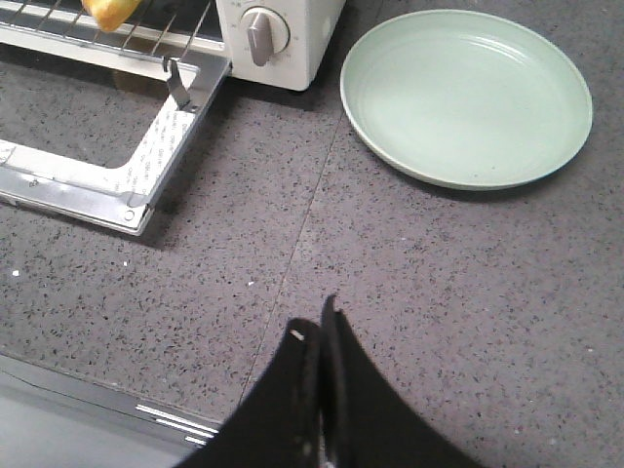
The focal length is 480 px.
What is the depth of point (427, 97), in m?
0.41
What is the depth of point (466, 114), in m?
0.40
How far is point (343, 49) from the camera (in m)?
0.45
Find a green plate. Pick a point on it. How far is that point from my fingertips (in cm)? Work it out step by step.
Where the fingertips would meet: at (321, 354), depth: about 11.7 cm
Green plate: at (462, 97), depth: about 41.2 cm
Ahead = object depth - fingertip depth = 41.2 - 11.7 = 29.5 cm
Right of the fingertips: about 12.8 cm
Down from the fingertips: about -13.8 cm
Distance = sqrt(ahead^2 + right^2 + down^2) = sqrt(29.5^2 + 12.8^2 + (-13.8)^2) = 35.0 cm
